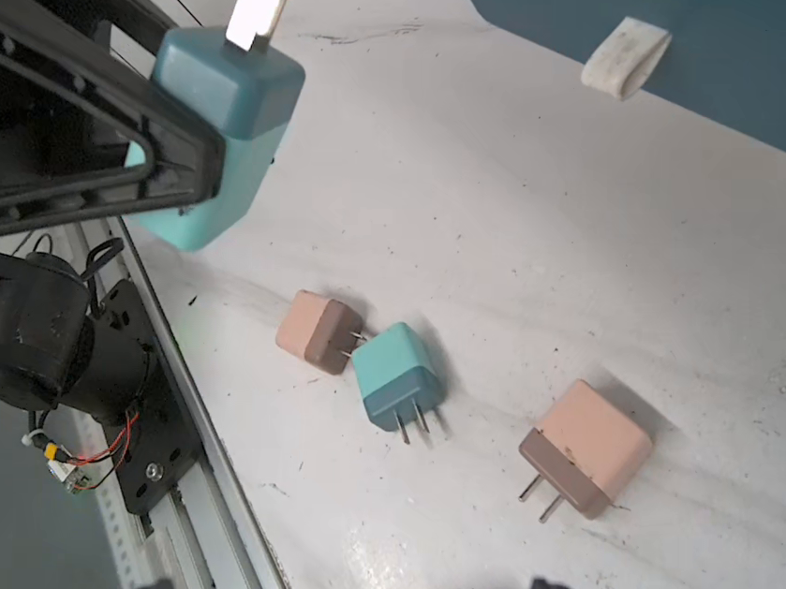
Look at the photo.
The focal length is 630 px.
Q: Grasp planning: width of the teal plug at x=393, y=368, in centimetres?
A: approx. 4.5 centimetres
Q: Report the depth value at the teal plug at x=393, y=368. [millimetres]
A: approx. 367 millimetres
